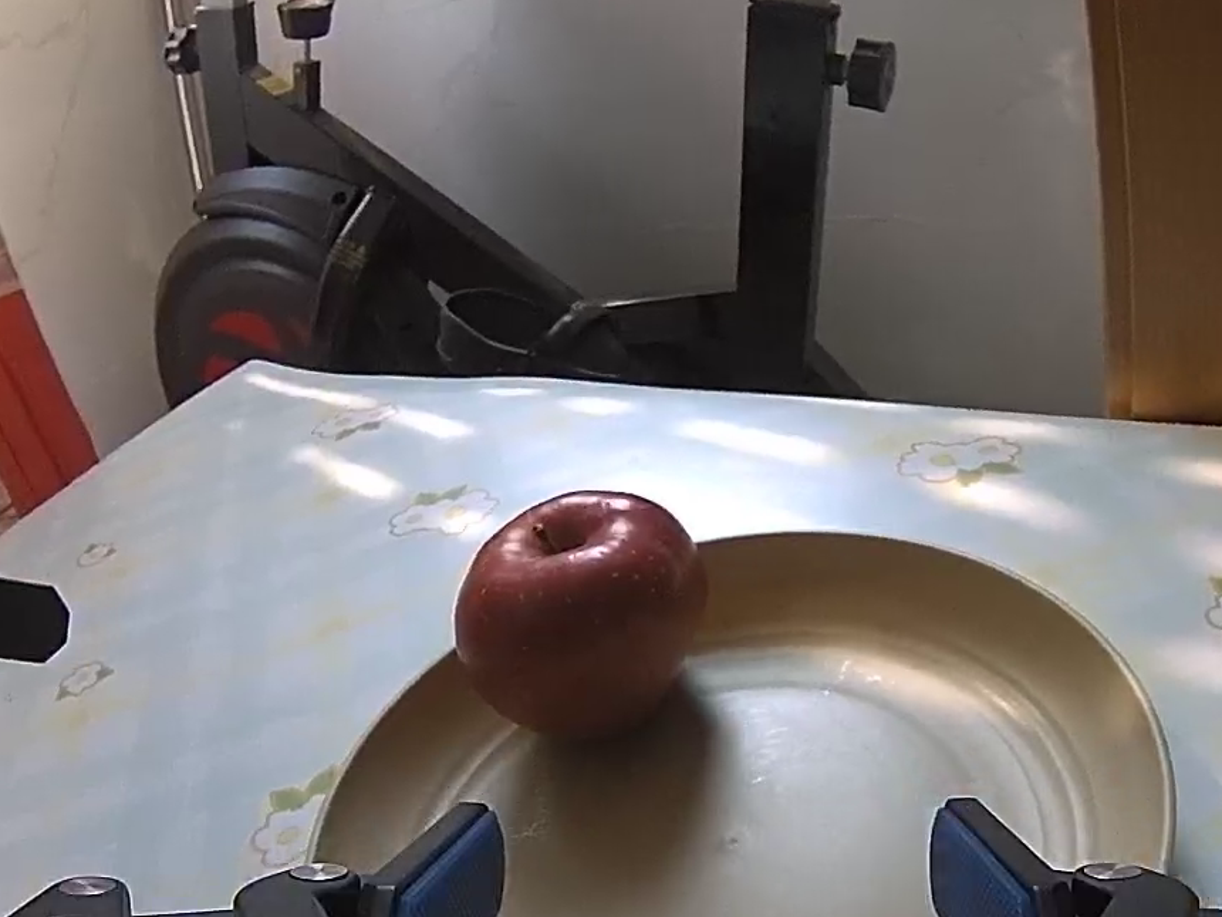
1. The red apple at pixel (580,607): how wide?
about 58 mm
2. Quick one: depth of the exercise bike?
about 953 mm
